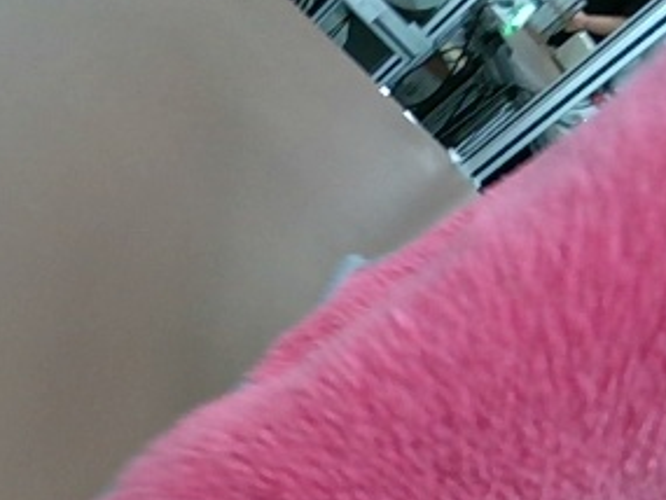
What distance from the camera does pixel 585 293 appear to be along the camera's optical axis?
6.65 inches

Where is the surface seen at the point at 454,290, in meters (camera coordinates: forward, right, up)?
(0.175, 0.023, -0.008)

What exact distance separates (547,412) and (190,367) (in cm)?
43.6

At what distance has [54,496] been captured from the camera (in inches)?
16.68

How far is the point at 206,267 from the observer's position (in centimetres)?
68.7

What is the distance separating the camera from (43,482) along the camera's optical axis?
423mm

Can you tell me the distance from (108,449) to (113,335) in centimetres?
9.0

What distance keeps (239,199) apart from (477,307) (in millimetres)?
647

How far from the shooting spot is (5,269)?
507mm

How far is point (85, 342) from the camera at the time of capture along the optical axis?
0.52 m

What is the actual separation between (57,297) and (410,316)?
391mm

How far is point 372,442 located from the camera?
0.571 ft

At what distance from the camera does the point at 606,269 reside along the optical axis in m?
0.17

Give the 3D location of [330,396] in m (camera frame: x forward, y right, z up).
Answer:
(0.177, -0.001, -0.029)

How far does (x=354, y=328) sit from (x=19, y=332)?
0.35 metres

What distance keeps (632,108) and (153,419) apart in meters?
0.40

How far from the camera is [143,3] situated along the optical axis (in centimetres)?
94.0

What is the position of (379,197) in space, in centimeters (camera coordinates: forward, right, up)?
(111.2, 5.4, 6.0)
